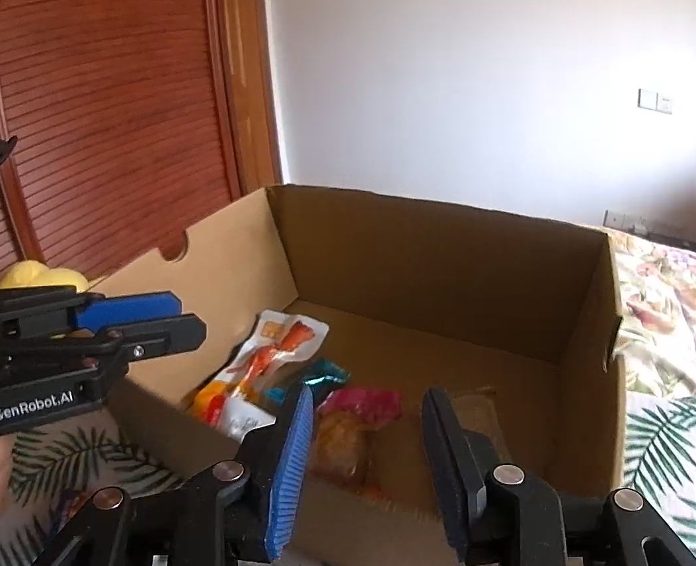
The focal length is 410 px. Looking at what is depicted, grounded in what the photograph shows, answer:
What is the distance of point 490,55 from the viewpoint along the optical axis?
1533mm

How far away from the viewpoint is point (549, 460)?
0.221m

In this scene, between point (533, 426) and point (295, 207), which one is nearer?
point (533, 426)

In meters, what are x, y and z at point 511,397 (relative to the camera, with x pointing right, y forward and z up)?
(0.124, 0.284, -0.087)

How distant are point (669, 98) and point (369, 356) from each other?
1.835 m

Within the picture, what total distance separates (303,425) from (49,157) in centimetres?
91.9

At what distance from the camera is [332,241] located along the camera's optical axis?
14.46 inches

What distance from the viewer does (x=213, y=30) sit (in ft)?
3.236

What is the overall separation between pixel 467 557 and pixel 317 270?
34.1 centimetres

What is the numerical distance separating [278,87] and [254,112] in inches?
9.15

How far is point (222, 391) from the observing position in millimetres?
295

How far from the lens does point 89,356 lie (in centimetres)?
13.6

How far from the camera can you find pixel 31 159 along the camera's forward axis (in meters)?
0.642

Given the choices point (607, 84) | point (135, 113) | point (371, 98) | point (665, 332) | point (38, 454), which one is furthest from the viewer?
point (371, 98)

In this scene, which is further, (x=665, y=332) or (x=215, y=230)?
(x=665, y=332)

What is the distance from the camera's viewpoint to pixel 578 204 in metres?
1.688

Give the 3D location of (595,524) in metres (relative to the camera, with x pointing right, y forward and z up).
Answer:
(0.048, 0.059, -0.047)

